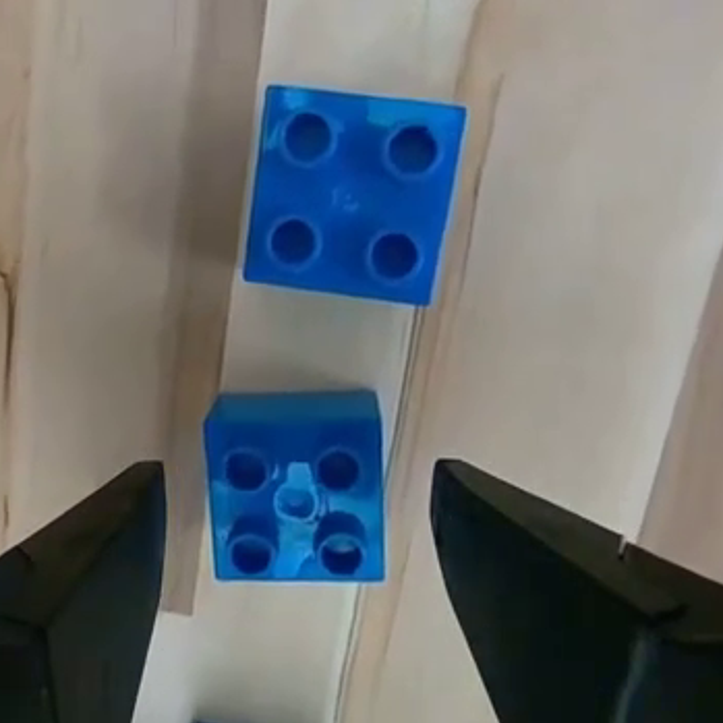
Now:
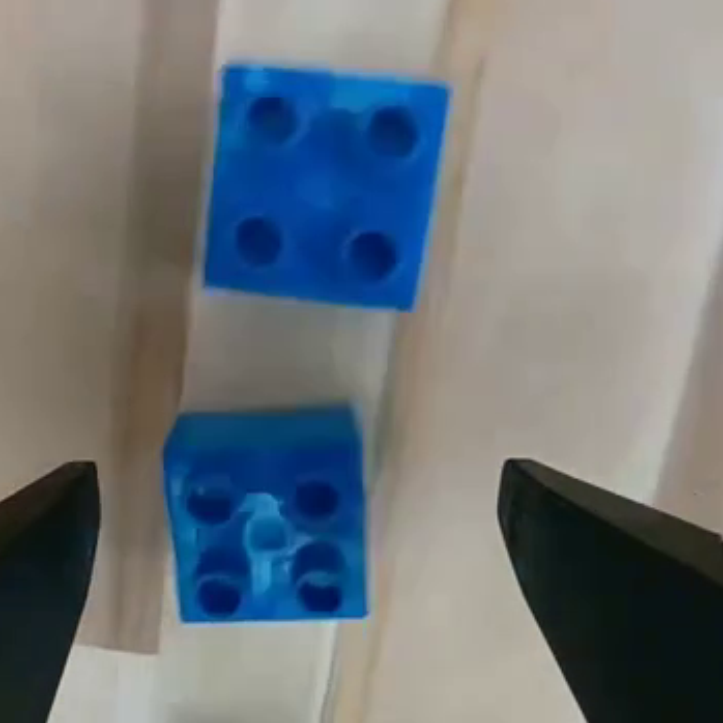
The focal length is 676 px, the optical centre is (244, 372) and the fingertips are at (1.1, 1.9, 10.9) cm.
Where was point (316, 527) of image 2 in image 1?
[339, 497]
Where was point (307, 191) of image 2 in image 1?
[339, 198]
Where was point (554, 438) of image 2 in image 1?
[560, 422]
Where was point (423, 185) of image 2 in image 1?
[441, 195]
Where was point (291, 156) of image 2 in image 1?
[325, 167]
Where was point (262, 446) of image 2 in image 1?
[292, 424]
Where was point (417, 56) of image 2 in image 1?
[441, 75]
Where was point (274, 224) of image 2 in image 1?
[308, 226]
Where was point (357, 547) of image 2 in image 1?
[375, 516]
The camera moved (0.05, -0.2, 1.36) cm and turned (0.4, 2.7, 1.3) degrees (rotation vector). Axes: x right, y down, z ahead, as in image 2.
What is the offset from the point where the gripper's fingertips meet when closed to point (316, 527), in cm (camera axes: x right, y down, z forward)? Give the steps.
In image 1: (339, 497)
Lens distortion: small
Corrected for the turn = (339, 497) rotated by (-0.4, -2.7, -1.3) degrees = (310, 499)
Shift in y = 499 - 527 = -28 px
Pixels from centre = 499 - 372 = 127 px
Depth = (focal length · move down - pixels from centre · move ahead) / shift = (676 · (-0.2) - 127 · 1.36) / (-28) = (-135.2 - 172.72) / (-28) = -307.92 / (-28) = 11.0 cm
Right of the camera = (x - centre x) · depth / focal length = (316 - 244) · 11.0 / 676 = 1.2 cm
Down from the camera = (y - centre y) · depth / focal length = (527 - 372) · 11.0 / 676 = 2.5 cm
From the fingertips = (right, down, depth) - fingertips = (1.2, 2.5, 11.0) - (1.1, 1.9, 10.9) = (0.1, 0.6, 0.1) cm
Between the fingers? yes
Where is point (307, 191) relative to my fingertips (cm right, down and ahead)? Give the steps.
In image 1: (339, 198)
Lens distortion: small
Corrected for the turn = (339, 198) rotated by (-0.4, -2.7, -1.3) degrees = (303, 202)
Shift in y = 202 - 191 = 11 px
Pixels from centre = 202 - 372 = -170 px
Depth = (focal length · move down - pixels from centre · move ahead) / shift = (676 · (-0.2) - (-170) · 1.36) / 11 = (-135.2 - (-231.2)) / 11 = 96 / 11 = 8.7 cm
Right of the camera = (x - centre x) · depth / focal length = (307 - 244) · 8.7 / 676 = 0.8 cm
Down from the camera = (y - centre y) · depth / focal length = (191 - 372) · 8.7 / 676 = -2.3 cm
From the fingertips = (right, down, depth) - fingertips = (0.8, -2.3, 8.7) - (1.1, 1.9, 10.9) = (-0.3, -4.2, -2.2) cm
Between the fingers? no
